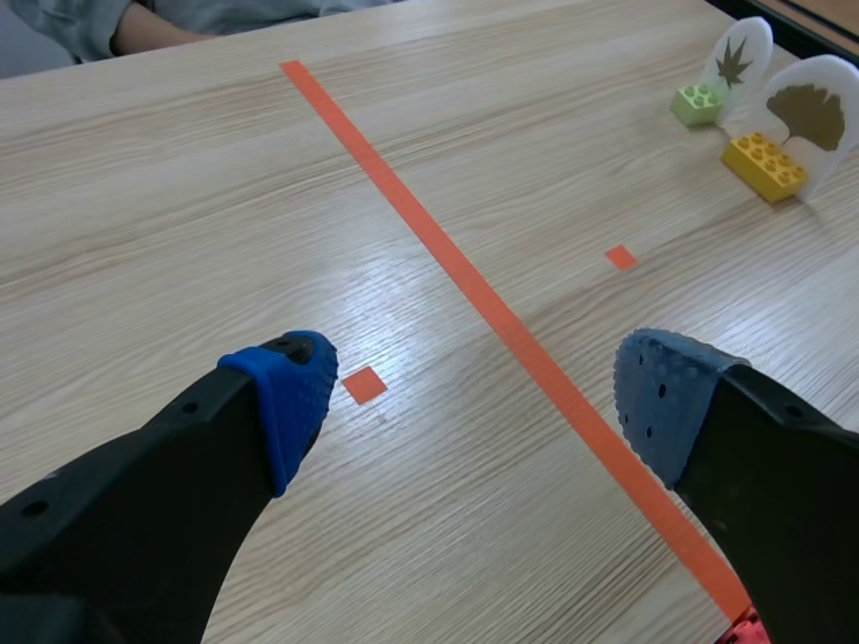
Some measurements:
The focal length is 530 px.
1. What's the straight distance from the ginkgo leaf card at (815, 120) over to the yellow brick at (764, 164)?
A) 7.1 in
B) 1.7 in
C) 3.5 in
B
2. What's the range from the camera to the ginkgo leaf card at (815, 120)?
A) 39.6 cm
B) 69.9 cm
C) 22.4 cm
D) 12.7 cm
A
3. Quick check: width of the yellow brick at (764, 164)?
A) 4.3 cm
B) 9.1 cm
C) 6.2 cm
A
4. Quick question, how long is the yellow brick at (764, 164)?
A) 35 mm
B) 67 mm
B
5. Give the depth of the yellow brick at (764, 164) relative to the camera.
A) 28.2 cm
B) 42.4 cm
B
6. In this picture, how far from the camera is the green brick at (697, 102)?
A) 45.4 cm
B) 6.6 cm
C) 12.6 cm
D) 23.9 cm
A
